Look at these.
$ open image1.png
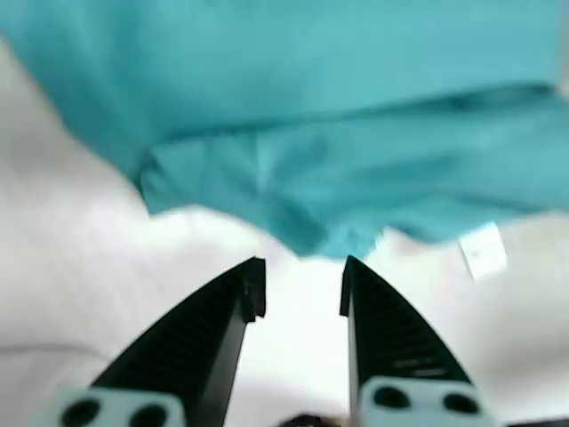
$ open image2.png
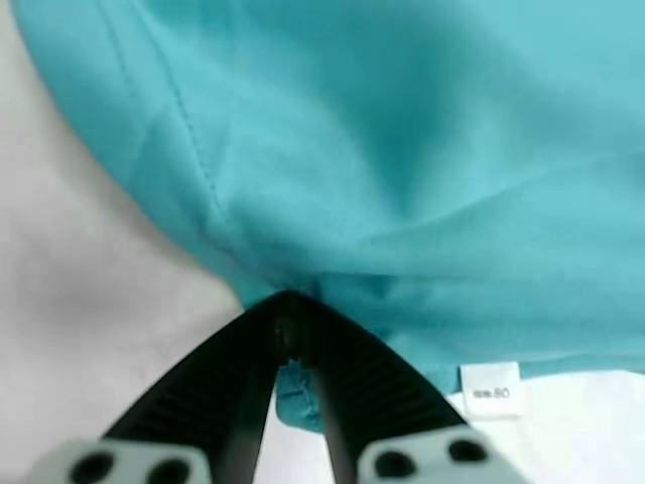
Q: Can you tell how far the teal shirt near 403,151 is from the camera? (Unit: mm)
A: 120 mm
